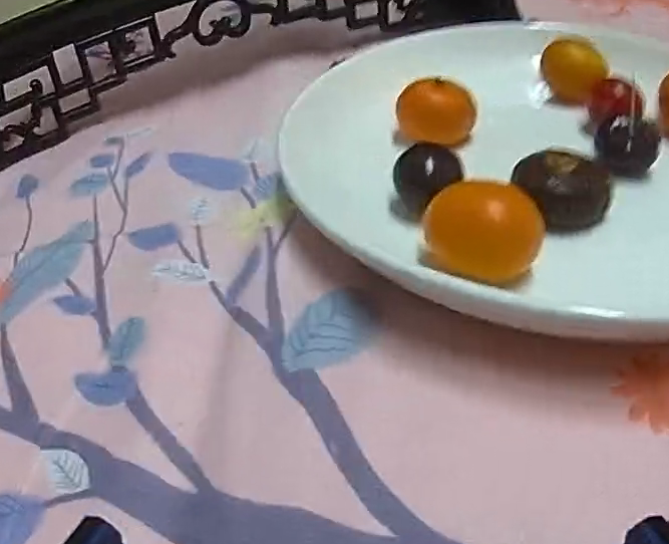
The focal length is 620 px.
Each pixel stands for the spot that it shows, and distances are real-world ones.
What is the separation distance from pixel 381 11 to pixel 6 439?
0.352 m

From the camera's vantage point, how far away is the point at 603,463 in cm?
16.1

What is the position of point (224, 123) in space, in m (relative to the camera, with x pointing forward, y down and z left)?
(0.343, -0.085, 0.063)

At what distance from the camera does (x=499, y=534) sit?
0.150 metres

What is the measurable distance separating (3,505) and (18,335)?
0.083 m

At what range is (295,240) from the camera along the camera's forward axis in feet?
0.813

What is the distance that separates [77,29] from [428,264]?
0.256 metres

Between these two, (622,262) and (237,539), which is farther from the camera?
(622,262)

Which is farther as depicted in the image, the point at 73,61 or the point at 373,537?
the point at 73,61

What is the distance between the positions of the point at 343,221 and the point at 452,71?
0.507 ft

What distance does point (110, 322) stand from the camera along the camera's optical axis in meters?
0.232

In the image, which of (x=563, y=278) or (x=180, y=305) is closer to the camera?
(x=563, y=278)

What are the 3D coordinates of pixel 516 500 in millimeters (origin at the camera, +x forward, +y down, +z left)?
(157, 62, -50)

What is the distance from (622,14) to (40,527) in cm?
53.3

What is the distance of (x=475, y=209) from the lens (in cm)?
19.6

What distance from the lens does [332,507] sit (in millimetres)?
162

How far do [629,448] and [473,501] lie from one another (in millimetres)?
51

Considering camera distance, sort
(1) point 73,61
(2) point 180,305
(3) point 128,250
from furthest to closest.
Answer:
(1) point 73,61, (3) point 128,250, (2) point 180,305

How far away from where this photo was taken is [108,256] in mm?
264

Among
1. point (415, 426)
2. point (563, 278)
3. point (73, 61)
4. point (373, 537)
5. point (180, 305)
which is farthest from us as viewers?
point (73, 61)

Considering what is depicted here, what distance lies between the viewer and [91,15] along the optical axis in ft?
1.058

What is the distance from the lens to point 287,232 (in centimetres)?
25.2

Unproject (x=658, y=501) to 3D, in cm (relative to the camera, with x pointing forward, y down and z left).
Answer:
(14.9, 6.3, -9.2)
